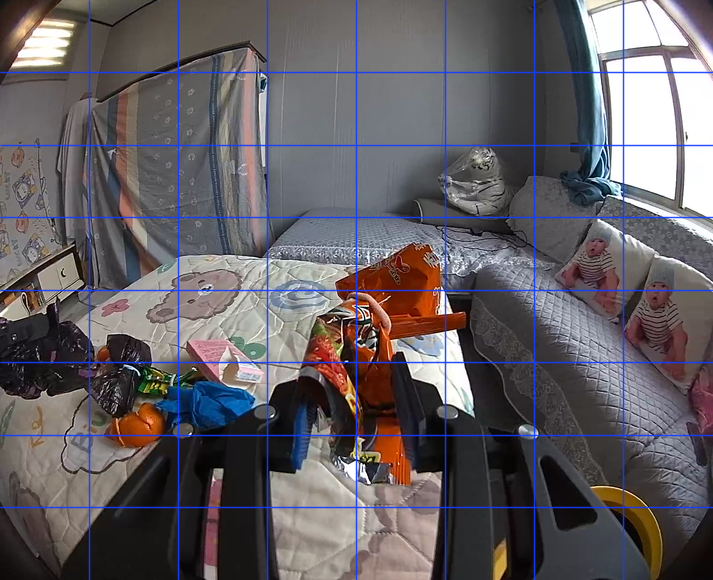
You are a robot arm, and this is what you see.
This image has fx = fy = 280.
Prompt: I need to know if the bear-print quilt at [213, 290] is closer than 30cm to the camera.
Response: no

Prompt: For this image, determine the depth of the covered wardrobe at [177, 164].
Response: I'd say 134.2cm.

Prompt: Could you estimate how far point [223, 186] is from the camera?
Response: About 142.5cm.

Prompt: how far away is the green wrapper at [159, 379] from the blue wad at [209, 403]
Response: It comes to 10.3cm.

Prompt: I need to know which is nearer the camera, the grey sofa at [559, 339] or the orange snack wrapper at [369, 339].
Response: Should be the orange snack wrapper.

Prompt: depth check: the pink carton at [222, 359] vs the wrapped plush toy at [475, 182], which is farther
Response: That's the wrapped plush toy.

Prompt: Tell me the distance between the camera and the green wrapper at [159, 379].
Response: 26.1cm.

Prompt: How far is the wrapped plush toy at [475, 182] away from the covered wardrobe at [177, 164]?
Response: Straight line: 199.1cm.

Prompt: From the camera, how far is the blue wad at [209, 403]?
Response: Maybe 22.5cm.

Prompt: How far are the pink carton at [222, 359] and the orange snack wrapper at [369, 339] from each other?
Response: The distance is about 24.3cm.

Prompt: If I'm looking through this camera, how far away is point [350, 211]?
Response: About 194.1cm from the camera.

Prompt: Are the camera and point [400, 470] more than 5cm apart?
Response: yes

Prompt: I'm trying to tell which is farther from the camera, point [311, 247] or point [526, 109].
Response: I think point [526, 109].

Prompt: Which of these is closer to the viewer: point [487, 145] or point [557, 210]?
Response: It's point [557, 210].

